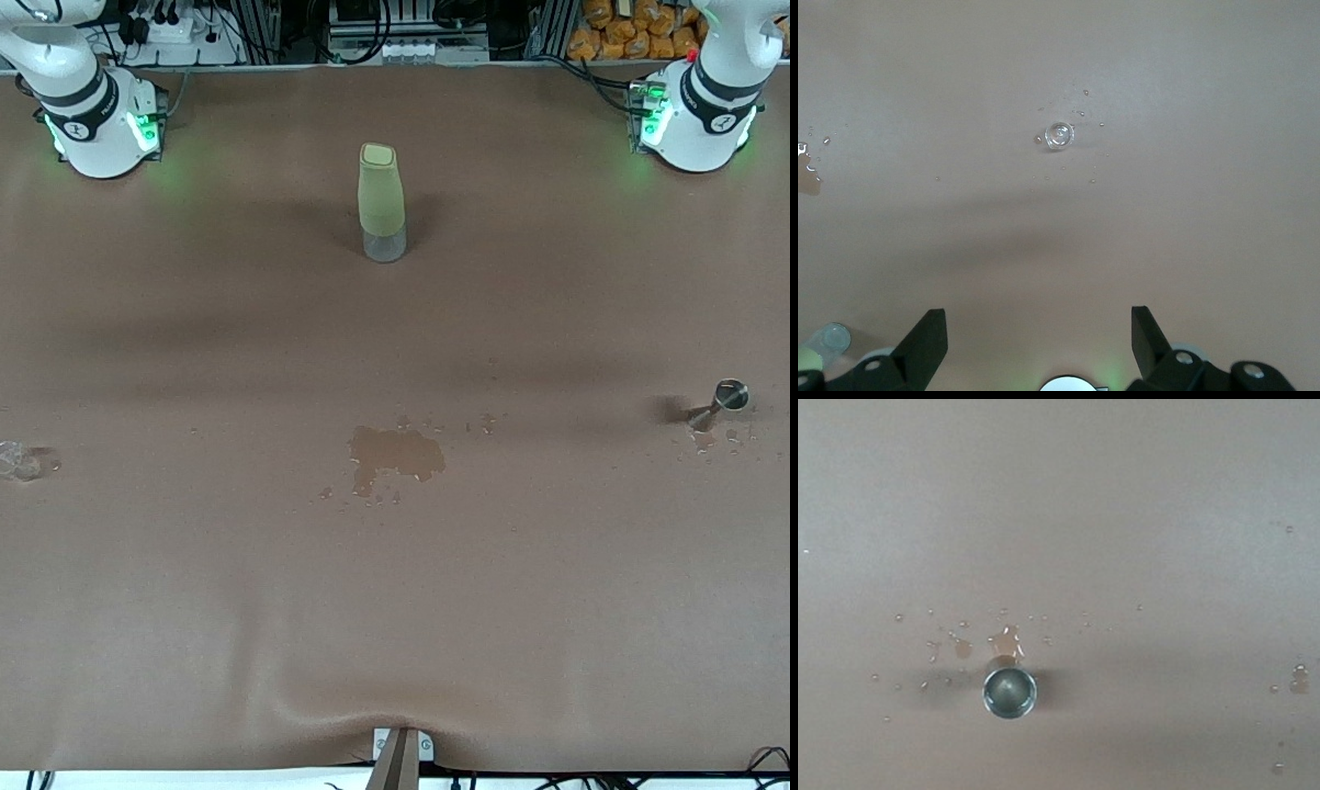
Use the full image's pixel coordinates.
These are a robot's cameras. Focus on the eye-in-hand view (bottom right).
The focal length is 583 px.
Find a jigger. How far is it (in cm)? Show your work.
Position in the image: (1010, 691)
Edge pixels: (983, 692), (1037, 692)
Span in the image = 1037 - 983 = 54 px
True span ≈ 4.8 cm
Distance = focal length · true span / span in the image = 583 · 4.8 / 54 = 51.8 cm
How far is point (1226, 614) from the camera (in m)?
0.630
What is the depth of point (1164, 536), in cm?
61.5
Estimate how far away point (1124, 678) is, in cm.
63.8
